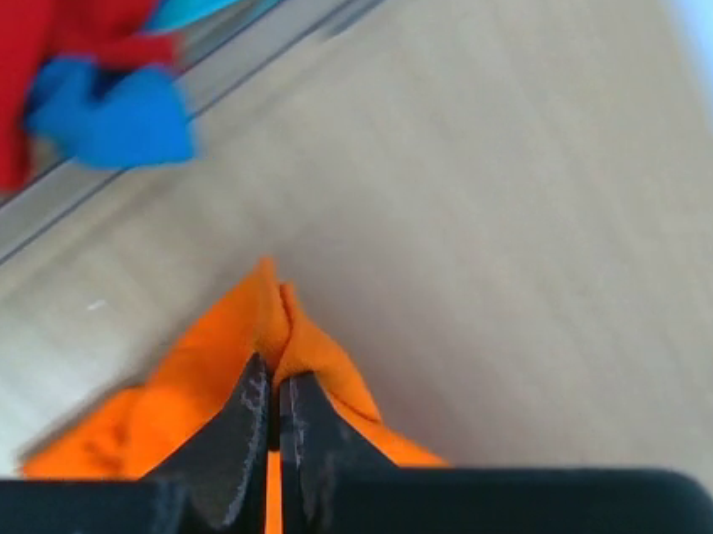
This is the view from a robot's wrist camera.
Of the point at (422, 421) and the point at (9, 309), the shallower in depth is the point at (9, 309).
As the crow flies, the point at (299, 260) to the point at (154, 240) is 8 centimeters.
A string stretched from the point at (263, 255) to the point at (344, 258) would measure 5 centimeters.
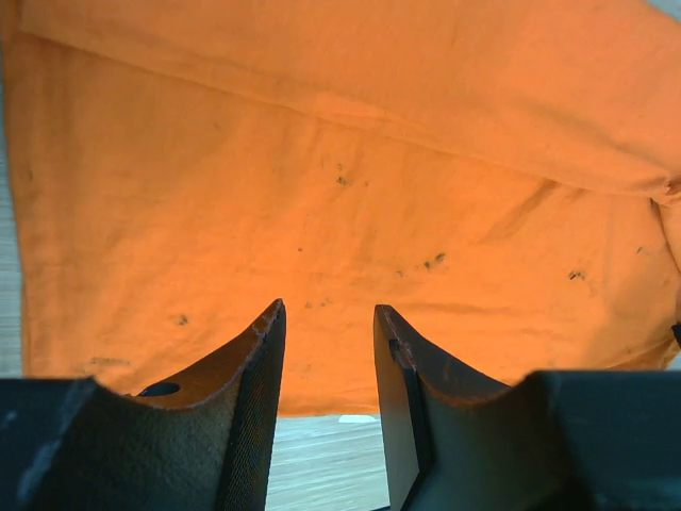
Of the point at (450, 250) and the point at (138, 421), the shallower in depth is the point at (138, 421).
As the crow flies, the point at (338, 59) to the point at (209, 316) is 16 centimeters.
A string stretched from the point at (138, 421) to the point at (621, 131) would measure 35 centimeters.
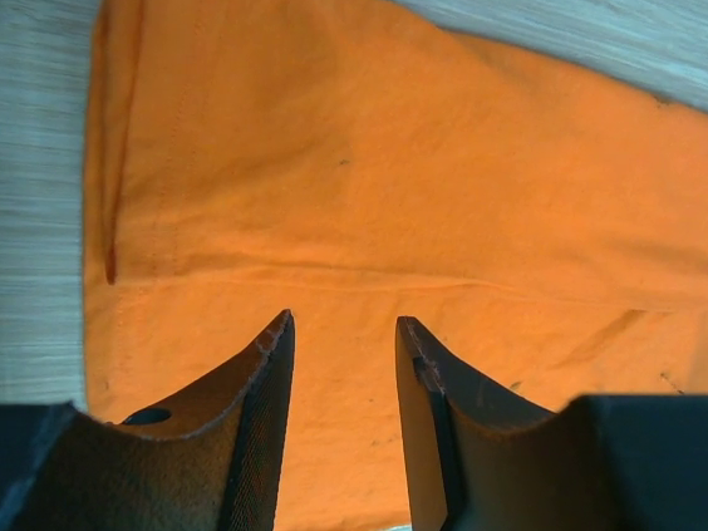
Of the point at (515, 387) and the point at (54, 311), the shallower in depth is the point at (54, 311).
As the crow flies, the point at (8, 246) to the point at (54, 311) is 3 centimeters.
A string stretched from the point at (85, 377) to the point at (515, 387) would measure 24 centimeters.
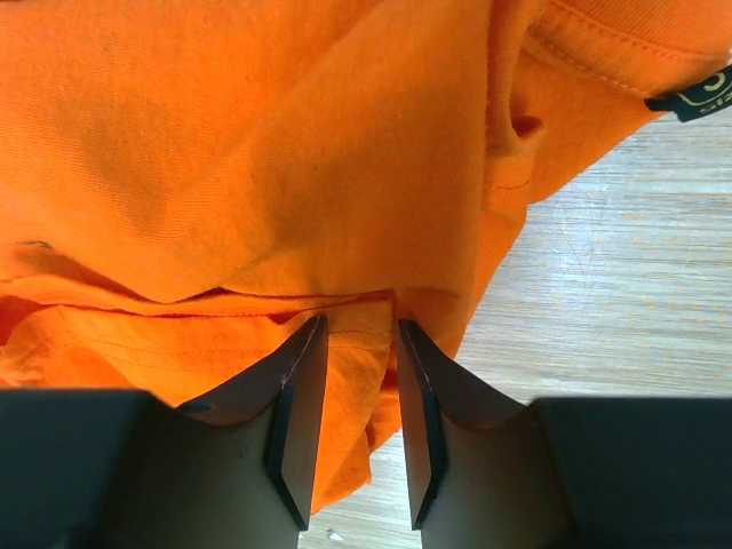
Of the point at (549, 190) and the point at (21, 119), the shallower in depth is the point at (21, 119).
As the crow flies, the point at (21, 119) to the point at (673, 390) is 22 centimeters.
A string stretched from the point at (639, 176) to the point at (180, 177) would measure 13 centimeters.
